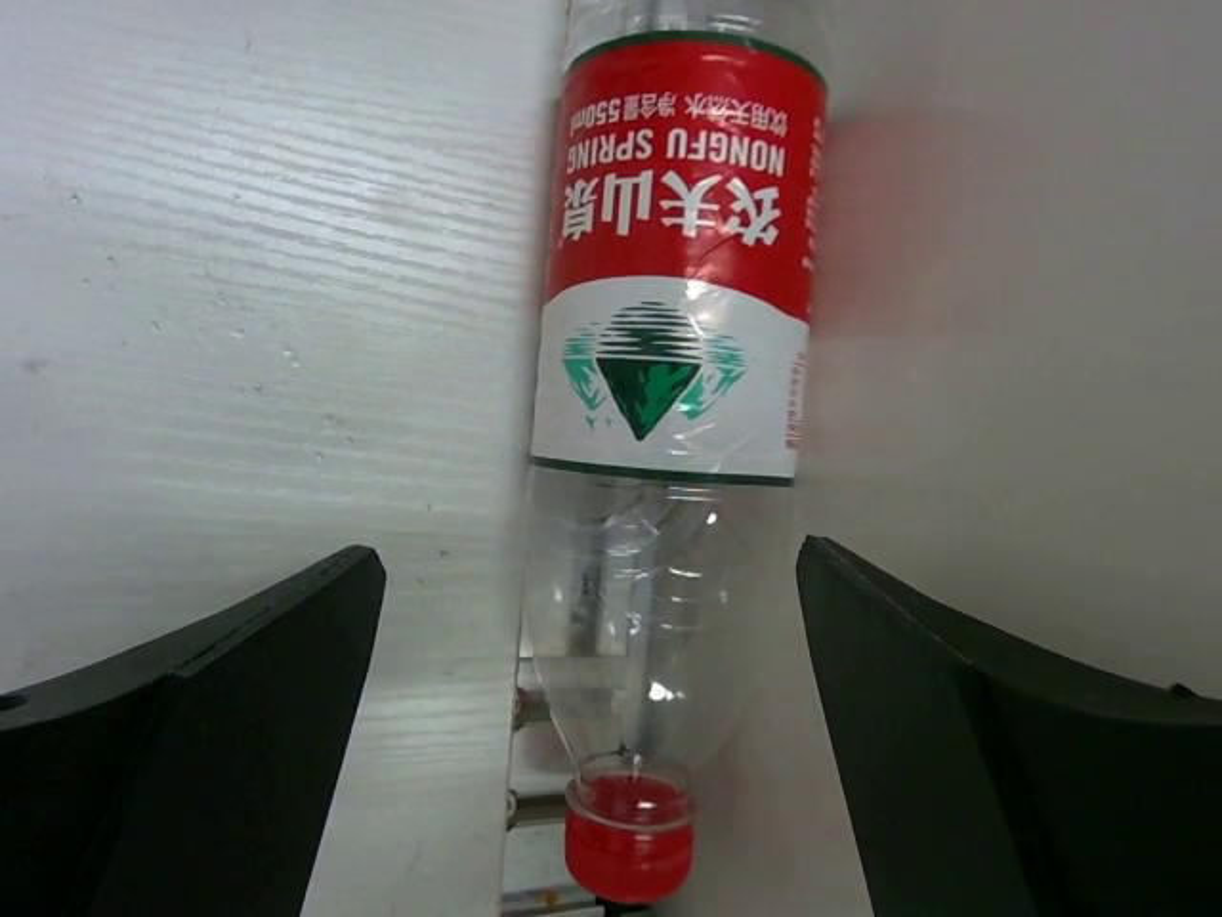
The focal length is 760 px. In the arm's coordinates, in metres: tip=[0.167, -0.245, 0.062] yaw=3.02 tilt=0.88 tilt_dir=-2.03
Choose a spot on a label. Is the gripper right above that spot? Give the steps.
Label: at (690, 148)
Spot straight below the gripper: (537, 536)
Error right in the picture ≈ 0.023 m
Error up in the picture ≈ 0.082 m
Picture right, in the arm's axes = (cos(yaw), sin(yaw)) = (cos(3.02), sin(3.02)) = (-0.993, 0.121)
Picture up, in the arm's axes = (-sin(yaw), cos(yaw)) = (-0.121, -0.993)
Move = error right · picture right + error up · picture up = 0.023 · (-0.993, 0.121) + 0.082 · (-0.121, -0.993) = (-0.033, -0.079) m
Target = tip + move = (0.167, -0.245) + (-0.033, -0.079) = (0.134, -0.324) m
Distance to move = √((-0.033)² + (-0.079)²) = 0.086 m
Lined up (within 0.02 m)? 0.086 ≥ 0.02, so no
